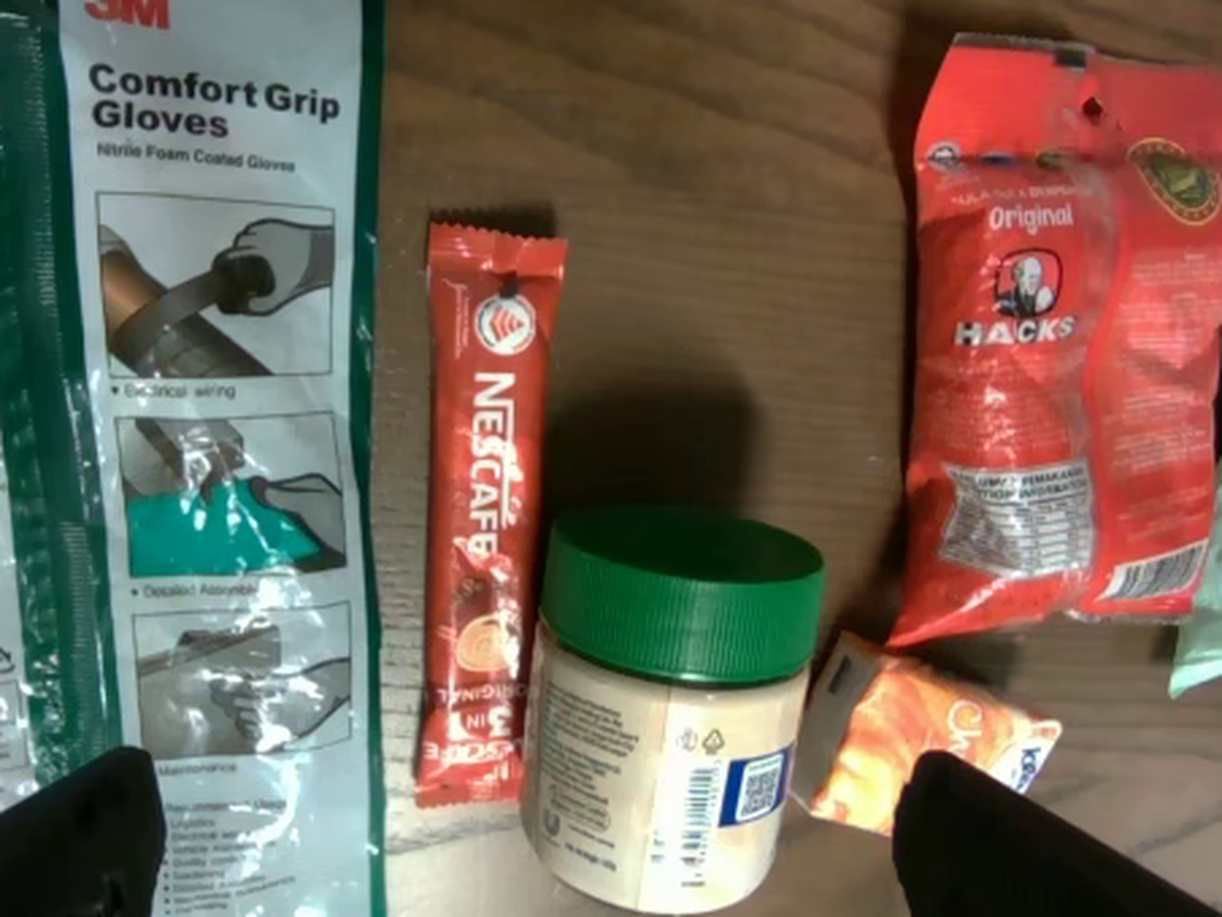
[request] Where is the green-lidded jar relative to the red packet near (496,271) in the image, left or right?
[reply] right
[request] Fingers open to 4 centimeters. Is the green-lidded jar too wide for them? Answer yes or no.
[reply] Yes
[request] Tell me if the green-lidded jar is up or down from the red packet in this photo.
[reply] down
